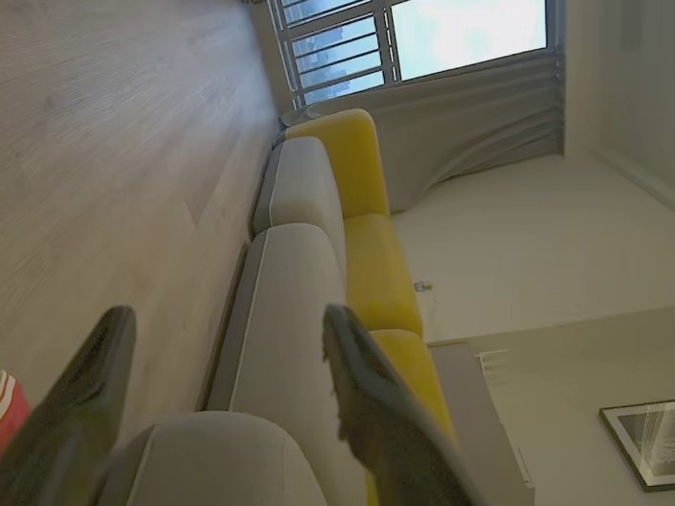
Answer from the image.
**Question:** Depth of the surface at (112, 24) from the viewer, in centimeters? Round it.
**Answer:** Close to 111 centimeters.

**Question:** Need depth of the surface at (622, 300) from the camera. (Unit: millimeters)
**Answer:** 2560 millimeters or so.

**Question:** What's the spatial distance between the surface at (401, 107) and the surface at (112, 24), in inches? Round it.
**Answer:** approx 113 inches

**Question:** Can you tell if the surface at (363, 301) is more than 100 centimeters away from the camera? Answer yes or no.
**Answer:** Yes

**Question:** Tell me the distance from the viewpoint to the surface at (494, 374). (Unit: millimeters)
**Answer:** Looks like 2581 millimeters.

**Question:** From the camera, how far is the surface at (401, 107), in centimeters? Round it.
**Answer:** Roughly 374 centimeters.

